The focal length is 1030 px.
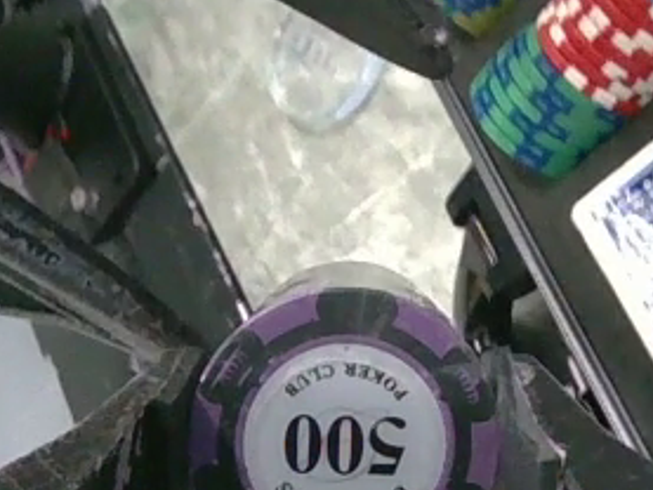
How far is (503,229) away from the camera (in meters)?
0.27

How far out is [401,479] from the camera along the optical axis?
12.7cm

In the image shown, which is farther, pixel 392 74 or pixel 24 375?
pixel 24 375

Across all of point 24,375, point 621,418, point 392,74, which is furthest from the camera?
point 24,375

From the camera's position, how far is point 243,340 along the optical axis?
128 mm

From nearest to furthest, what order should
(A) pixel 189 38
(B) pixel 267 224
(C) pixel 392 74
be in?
(C) pixel 392 74 < (B) pixel 267 224 < (A) pixel 189 38

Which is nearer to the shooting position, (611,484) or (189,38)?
(611,484)

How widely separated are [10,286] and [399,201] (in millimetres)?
223

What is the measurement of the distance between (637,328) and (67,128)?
35.9 centimetres

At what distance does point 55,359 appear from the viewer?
0.51 meters

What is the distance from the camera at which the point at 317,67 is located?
41.0cm

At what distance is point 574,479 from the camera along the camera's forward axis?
0.09 m

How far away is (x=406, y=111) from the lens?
0.37 meters

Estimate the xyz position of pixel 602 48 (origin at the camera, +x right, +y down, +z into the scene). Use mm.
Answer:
(66, -47, 241)

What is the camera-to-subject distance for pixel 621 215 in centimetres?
23.9

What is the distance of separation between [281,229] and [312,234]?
0.02 meters

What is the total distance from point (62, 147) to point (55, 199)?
0.03 m

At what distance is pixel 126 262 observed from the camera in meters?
0.48

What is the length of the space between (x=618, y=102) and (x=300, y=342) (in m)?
0.15

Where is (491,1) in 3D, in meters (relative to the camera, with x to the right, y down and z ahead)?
(0.046, -0.067, 0.278)

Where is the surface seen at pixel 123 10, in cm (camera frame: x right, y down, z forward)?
(-10.0, -11.7, 51.9)
